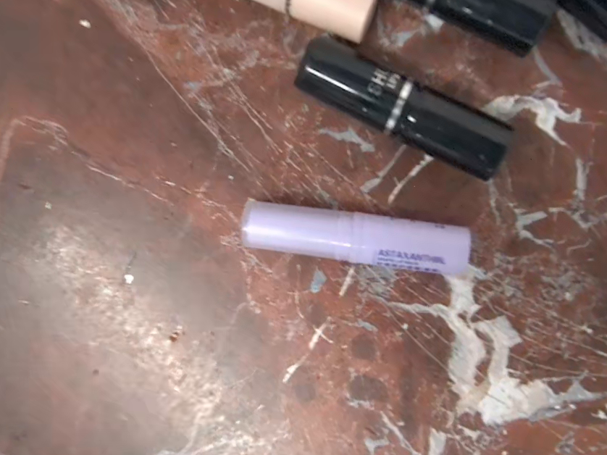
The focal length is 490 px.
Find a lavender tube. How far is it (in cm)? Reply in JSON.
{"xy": [353, 237], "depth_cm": 17.6}
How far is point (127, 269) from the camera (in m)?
0.202
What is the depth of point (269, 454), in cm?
19.9
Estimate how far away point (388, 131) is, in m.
0.173
